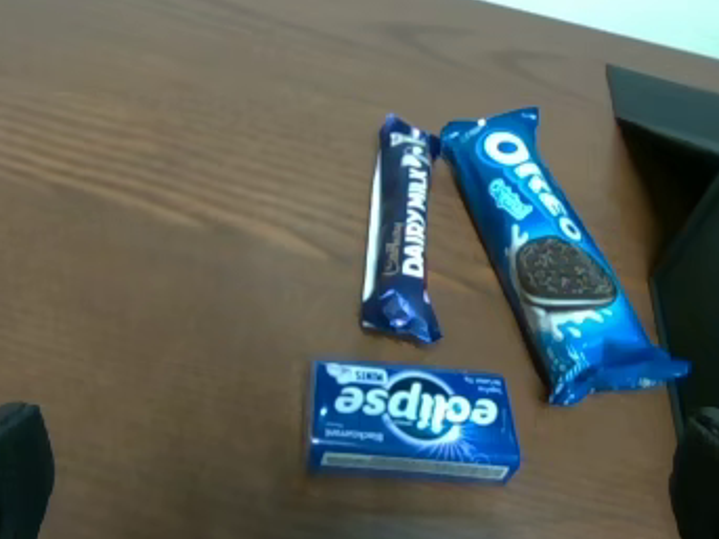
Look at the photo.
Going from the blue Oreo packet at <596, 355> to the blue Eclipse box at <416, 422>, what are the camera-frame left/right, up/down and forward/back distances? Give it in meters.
0.074 left, 0.018 down, 0.025 back
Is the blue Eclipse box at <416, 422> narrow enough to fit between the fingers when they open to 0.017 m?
no
